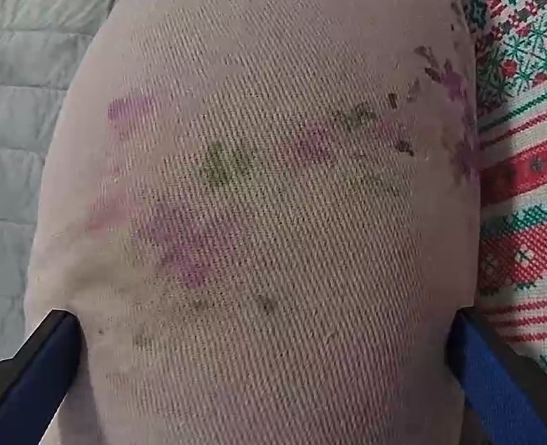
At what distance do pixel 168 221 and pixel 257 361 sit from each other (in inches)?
1.49

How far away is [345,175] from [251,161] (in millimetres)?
22

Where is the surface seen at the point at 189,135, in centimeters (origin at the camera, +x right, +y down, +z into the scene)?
(-2.1, -2.1, 10.3)

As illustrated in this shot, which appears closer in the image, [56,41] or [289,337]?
[289,337]

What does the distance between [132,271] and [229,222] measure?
0.027m

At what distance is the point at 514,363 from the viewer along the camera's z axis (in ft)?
0.276

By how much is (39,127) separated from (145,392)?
0.866 meters

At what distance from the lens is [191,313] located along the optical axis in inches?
3.64

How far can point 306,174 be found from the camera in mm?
98

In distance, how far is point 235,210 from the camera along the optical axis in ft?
0.318

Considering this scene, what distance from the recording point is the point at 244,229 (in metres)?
0.096

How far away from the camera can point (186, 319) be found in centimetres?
9.2

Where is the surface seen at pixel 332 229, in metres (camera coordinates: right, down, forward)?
(0.013, 0.002, 0.096)

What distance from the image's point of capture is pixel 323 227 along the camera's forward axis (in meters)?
0.096

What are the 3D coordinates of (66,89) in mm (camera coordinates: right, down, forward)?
(-448, -279, 823)

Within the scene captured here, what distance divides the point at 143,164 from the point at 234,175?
25mm

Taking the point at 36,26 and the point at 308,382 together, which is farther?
the point at 36,26

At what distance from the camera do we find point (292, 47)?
10.4cm

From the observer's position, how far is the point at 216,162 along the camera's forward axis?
3.94 inches

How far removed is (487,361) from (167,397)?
0.240ft

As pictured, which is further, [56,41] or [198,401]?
[56,41]
